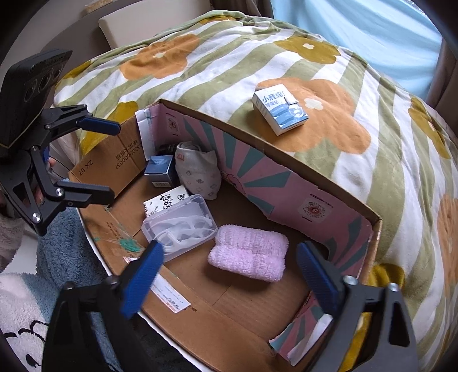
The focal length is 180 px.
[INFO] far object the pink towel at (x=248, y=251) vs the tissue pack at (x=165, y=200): the tissue pack
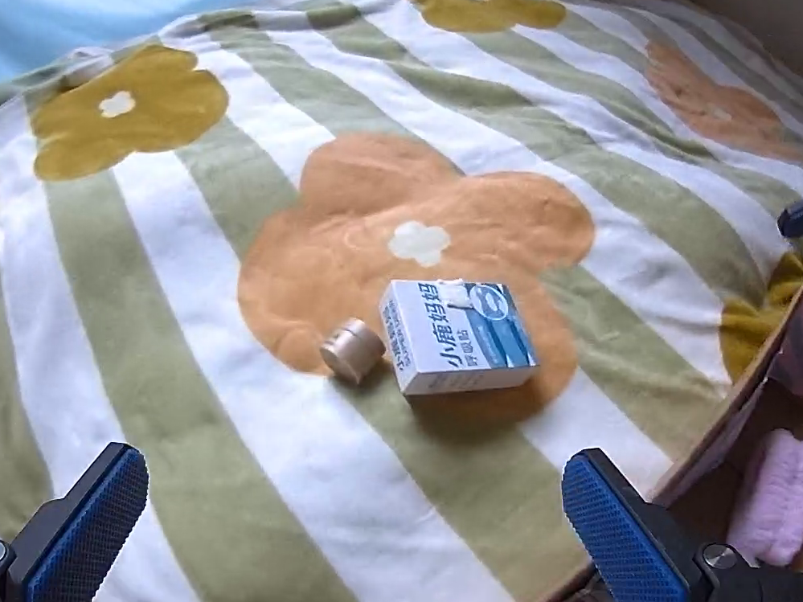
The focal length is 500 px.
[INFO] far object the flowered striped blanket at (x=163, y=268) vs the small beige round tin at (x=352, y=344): the flowered striped blanket
